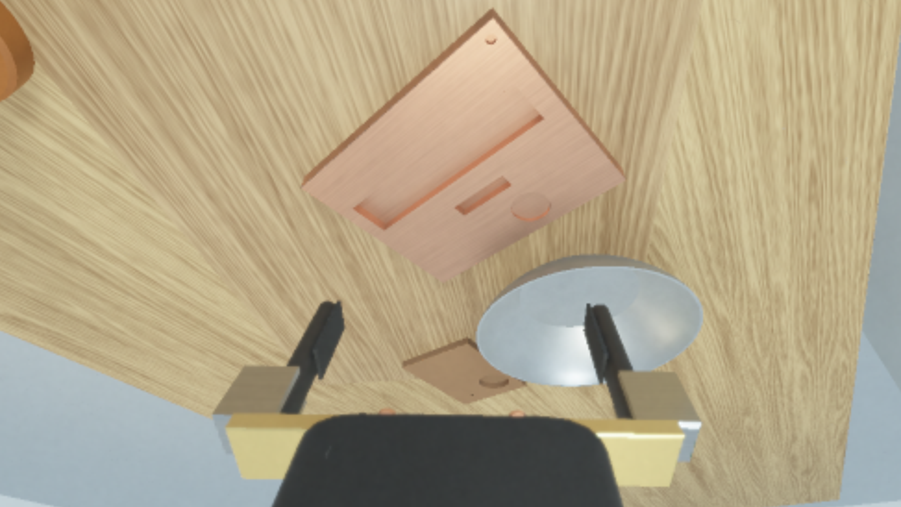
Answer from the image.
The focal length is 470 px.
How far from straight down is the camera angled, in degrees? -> ~49 degrees
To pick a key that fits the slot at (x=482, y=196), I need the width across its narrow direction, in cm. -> ~1.2 cm
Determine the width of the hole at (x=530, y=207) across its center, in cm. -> ~3.1 cm
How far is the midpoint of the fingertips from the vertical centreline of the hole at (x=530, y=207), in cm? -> ~11.0 cm
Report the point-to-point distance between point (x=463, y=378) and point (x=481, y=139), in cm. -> ~36.2 cm
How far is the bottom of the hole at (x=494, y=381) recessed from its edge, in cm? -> ~0.8 cm
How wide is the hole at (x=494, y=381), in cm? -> ~3.9 cm
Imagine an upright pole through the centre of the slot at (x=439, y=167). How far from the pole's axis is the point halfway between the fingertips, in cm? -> ~6.3 cm
